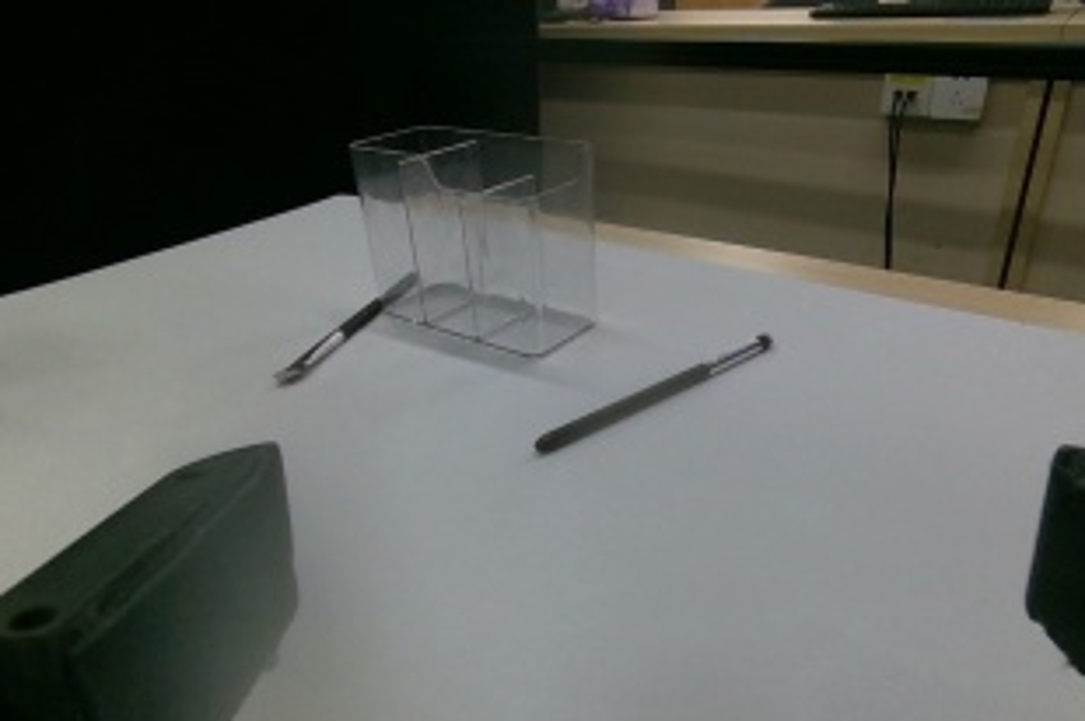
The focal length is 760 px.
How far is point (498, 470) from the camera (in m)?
0.316
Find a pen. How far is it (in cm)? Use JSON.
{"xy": [589, 425], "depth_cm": 33.6}
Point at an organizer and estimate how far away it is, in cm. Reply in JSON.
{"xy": [474, 197], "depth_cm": 37.2}
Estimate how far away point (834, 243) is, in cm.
154.1
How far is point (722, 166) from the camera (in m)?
1.592
